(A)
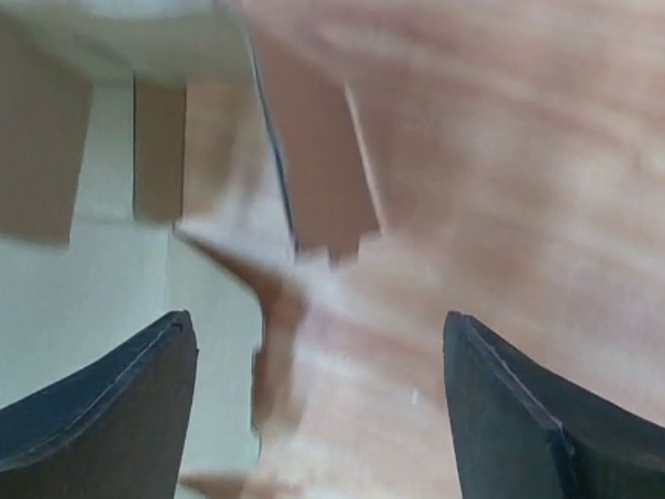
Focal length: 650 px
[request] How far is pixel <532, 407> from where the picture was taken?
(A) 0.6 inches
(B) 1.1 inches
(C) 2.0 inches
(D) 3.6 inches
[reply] (D) 3.6 inches
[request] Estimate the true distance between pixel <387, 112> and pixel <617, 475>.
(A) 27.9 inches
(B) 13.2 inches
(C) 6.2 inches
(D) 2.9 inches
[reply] (C) 6.2 inches
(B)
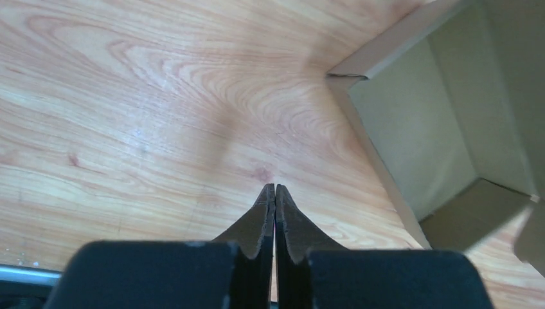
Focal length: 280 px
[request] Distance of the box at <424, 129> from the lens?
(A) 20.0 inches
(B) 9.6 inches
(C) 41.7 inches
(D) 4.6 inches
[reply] (B) 9.6 inches
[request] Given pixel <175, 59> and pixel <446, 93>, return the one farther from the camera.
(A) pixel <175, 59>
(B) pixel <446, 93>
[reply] (B) pixel <446, 93>
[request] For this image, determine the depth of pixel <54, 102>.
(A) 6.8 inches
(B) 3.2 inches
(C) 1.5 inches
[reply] (A) 6.8 inches
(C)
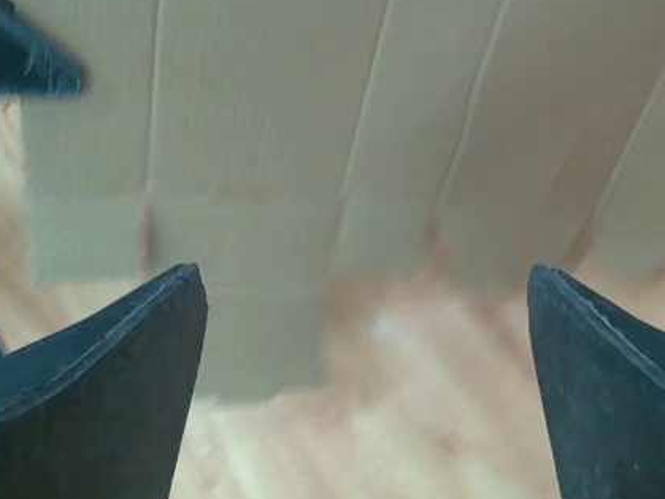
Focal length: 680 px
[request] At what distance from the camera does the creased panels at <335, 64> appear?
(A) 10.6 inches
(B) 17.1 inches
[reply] (A) 10.6 inches
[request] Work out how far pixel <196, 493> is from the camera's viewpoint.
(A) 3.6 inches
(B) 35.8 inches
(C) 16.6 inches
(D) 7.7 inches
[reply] (C) 16.6 inches
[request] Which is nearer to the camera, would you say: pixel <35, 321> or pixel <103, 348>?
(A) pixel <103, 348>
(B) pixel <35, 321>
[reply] (A) pixel <103, 348>
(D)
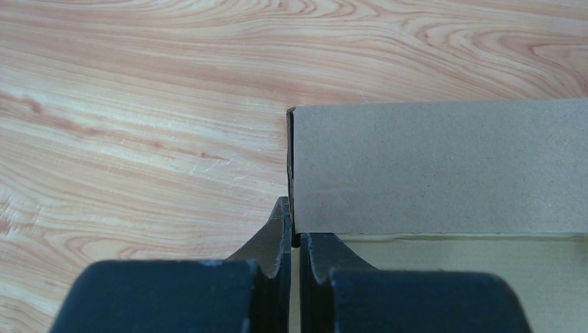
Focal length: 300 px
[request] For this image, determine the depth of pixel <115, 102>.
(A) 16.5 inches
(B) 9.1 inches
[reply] (B) 9.1 inches
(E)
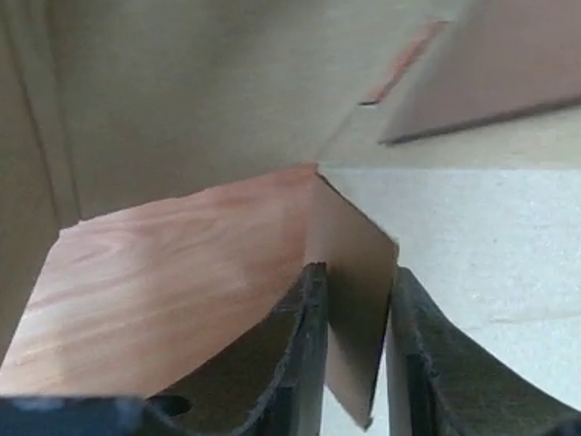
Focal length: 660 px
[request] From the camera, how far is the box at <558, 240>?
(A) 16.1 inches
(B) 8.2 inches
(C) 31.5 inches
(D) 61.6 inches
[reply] (B) 8.2 inches
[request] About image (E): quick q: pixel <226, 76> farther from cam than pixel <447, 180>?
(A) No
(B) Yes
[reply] (A) No
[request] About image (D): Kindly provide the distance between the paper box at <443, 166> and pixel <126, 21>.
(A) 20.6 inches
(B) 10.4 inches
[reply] (B) 10.4 inches
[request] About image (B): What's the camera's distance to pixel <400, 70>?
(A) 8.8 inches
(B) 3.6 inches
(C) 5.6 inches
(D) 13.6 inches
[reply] (A) 8.8 inches
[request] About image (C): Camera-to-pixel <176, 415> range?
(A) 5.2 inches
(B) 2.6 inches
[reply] (A) 5.2 inches
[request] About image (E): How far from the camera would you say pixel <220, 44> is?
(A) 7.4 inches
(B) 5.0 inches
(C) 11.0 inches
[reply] (B) 5.0 inches
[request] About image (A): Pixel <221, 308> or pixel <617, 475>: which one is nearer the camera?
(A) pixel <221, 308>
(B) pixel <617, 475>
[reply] (B) pixel <617, 475>
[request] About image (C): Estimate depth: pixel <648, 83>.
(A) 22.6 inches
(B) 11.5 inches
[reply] (B) 11.5 inches
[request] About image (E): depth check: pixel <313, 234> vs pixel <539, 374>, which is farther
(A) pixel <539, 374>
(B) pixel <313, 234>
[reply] (A) pixel <539, 374>
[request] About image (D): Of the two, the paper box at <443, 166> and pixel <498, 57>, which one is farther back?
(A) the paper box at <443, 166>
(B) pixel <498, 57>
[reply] (B) pixel <498, 57>
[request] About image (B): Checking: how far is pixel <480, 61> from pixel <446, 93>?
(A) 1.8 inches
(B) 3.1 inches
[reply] (A) 1.8 inches
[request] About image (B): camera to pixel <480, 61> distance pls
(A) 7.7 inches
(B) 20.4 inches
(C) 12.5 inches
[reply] (A) 7.7 inches
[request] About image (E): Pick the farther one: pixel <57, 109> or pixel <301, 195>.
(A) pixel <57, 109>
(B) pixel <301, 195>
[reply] (B) pixel <301, 195>
